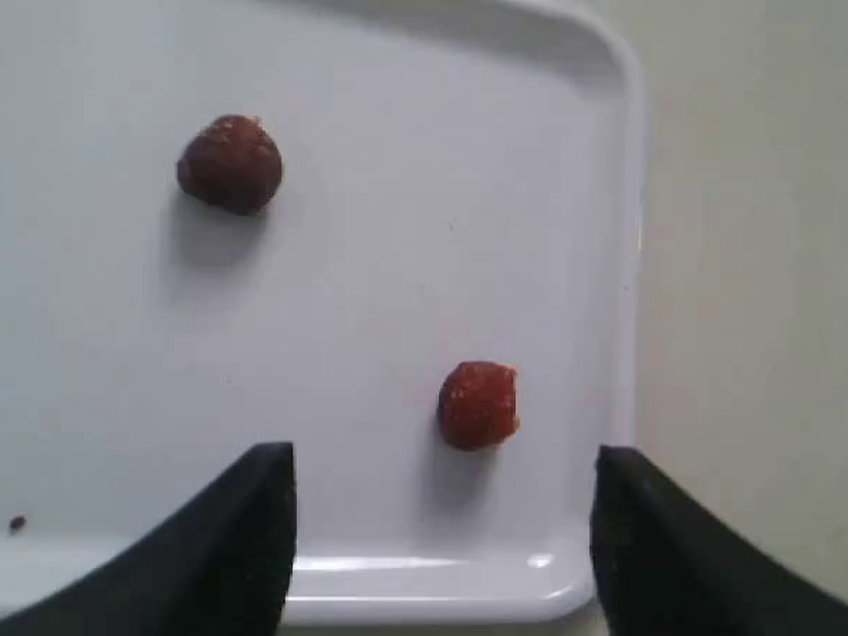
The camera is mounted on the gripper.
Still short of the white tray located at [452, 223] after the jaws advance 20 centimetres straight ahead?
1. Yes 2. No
2
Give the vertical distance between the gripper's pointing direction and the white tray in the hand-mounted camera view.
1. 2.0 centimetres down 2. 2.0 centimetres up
2
